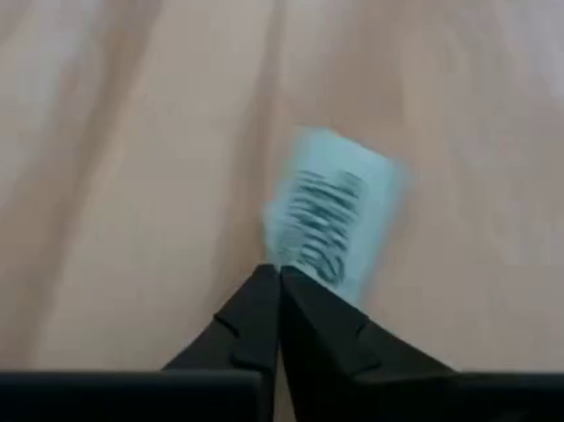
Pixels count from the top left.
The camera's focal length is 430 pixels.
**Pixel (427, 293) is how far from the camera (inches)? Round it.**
5 inches

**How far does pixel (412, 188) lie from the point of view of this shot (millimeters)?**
140 millimeters

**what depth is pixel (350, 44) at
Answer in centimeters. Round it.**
17 centimeters

